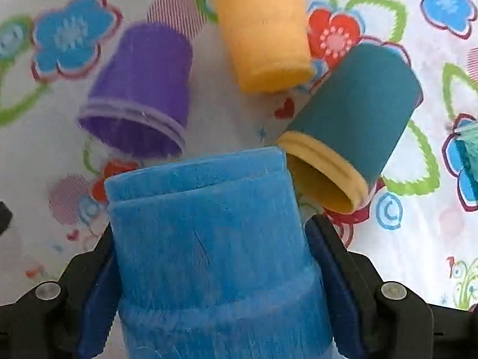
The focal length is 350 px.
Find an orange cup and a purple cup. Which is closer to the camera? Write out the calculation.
Orange cup: pixel (258, 8), depth ≈ 21.8 cm
Purple cup: pixel (138, 103), depth ≈ 18.5 cm
Comparison: 18.5 < 21.8
Closer: purple cup
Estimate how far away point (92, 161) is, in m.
0.246
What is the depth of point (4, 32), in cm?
28.5
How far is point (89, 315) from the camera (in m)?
0.070
